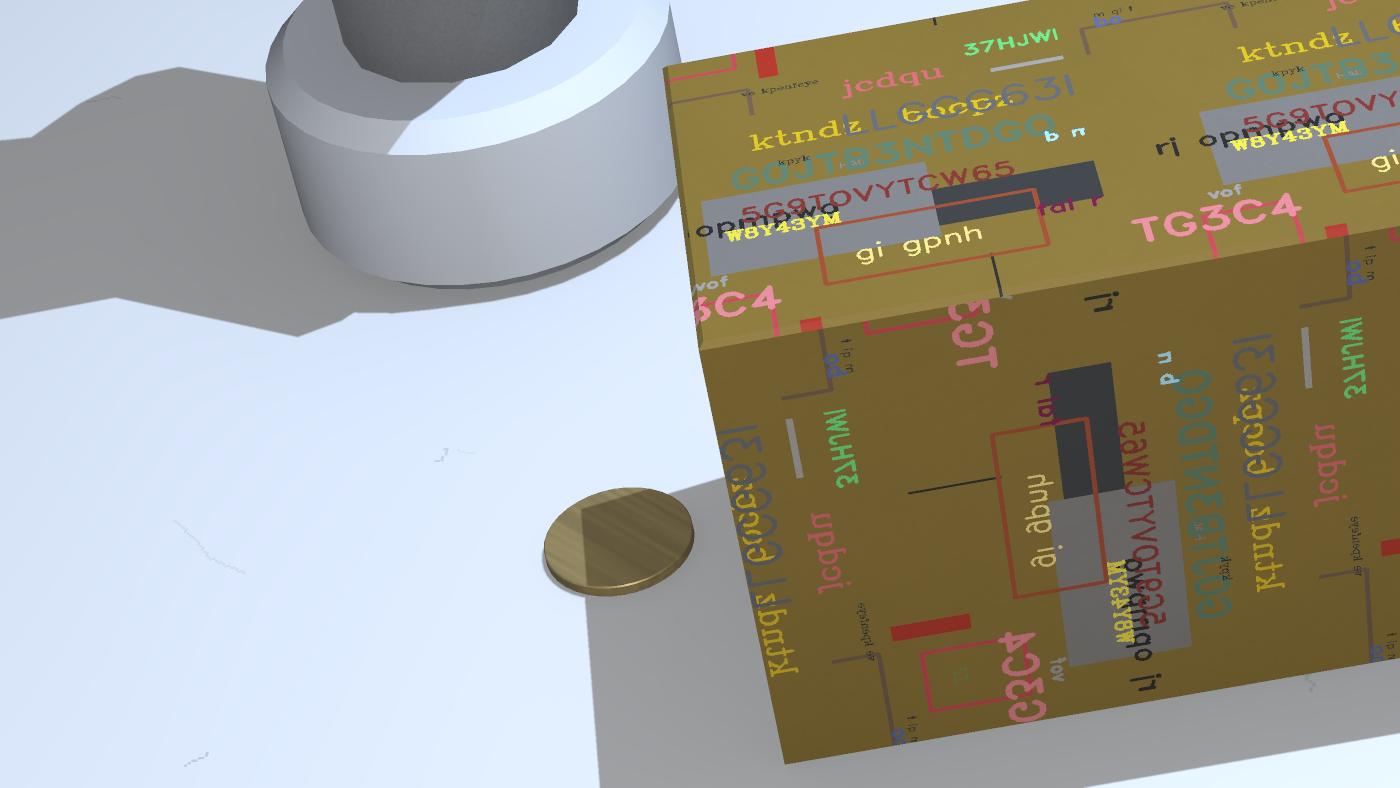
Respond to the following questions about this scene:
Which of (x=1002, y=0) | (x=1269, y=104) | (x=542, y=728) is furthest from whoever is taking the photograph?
(x=1002, y=0)

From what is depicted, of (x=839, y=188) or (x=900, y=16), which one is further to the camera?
(x=900, y=16)

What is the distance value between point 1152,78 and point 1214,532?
2.45 inches

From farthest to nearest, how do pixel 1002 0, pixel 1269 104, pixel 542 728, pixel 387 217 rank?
pixel 1002 0, pixel 387 217, pixel 542 728, pixel 1269 104

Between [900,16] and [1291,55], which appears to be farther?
[900,16]

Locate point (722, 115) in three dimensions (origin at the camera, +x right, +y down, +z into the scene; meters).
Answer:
(0.003, -0.039, 0.490)

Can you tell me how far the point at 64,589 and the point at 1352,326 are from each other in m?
0.212

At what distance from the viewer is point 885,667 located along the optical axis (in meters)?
0.487

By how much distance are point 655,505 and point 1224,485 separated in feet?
0.346

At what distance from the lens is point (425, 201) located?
0.583m

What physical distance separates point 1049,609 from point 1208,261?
0.197 ft

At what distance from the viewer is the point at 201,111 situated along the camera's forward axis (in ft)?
2.153

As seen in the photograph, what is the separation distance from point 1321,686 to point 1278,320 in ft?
0.211

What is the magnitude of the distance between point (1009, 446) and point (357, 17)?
0.169m

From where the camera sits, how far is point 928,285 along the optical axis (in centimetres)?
45.2

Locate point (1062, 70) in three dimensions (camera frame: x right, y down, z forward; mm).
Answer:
(50, -44, 485)

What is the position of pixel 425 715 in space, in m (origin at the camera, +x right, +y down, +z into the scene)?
(-0.040, 0.047, 0.518)

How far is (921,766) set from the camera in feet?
1.620

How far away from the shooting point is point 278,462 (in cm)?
57.1

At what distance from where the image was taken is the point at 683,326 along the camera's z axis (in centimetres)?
58.1

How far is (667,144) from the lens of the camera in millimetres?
600

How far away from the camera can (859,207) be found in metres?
0.468

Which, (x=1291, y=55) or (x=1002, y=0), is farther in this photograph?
(x=1002, y=0)
